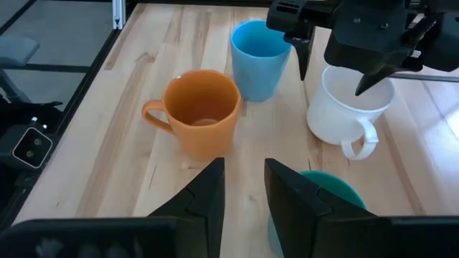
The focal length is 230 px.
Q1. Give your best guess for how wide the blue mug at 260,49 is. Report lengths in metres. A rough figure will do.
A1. ~0.07 metres

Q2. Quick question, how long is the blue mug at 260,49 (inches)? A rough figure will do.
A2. ~5 inches

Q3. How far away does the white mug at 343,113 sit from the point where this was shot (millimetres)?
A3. ~258 millimetres

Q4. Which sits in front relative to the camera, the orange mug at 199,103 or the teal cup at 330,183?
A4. the teal cup

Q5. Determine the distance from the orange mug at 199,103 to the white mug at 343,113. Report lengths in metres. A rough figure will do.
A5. ~0.17 metres

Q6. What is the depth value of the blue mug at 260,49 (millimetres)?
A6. ~366 millimetres

